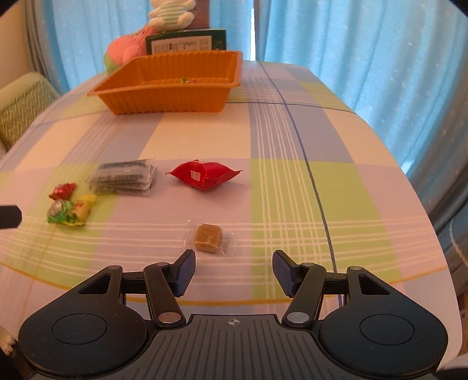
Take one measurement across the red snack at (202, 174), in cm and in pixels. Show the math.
Real span ≈ 2.8 cm
Opposite edges: (198, 189), (207, 162)
Apparent span = √((207 − 198)² + (189 − 162)²) = 28 px
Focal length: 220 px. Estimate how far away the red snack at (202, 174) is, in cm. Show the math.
Depth = focal length × real span ÷ apparent span = 220 × 2.8 ÷ 28 = 22.0 cm
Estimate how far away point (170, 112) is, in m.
0.347
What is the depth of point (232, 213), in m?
0.209
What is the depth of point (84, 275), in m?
0.156
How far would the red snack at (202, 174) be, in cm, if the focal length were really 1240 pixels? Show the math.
Depth = focal length × real span ÷ apparent span = 1240 × 2.8 ÷ 28 = 124.0 cm
